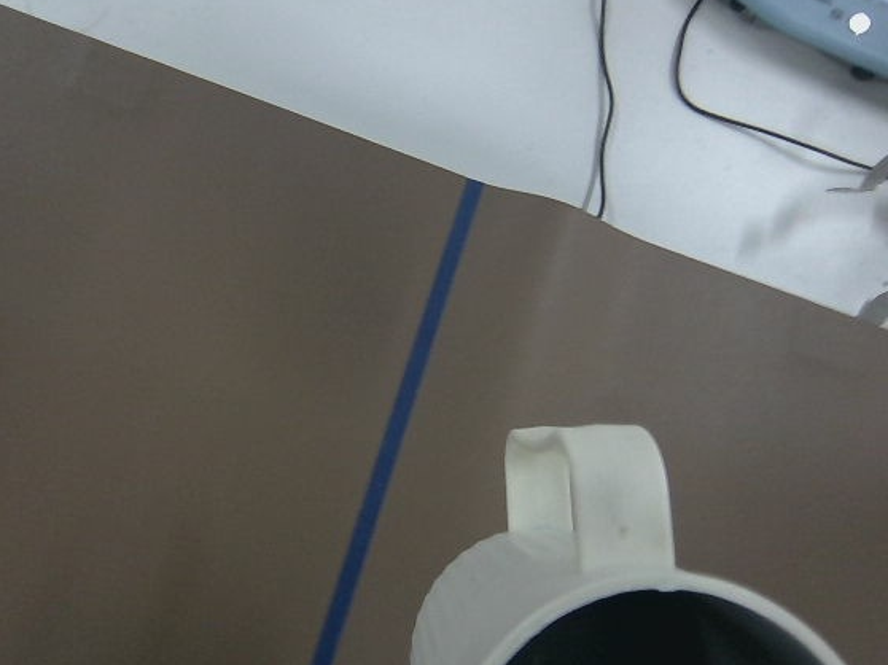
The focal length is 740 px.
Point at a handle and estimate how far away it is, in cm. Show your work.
Position in the image: (592, 482)
Opposite edges: (586, 426), (592, 568)
Apparent size = √((592 - 586)² + (568 - 426)²) = 142 px
Physical size ≈ 2.9 cm
Depth = focal length × physical size / apparent size = 740 × 2.9 / 142 = 15.1 cm
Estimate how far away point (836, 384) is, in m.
0.421
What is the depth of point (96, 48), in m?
0.421
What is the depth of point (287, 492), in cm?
38.7
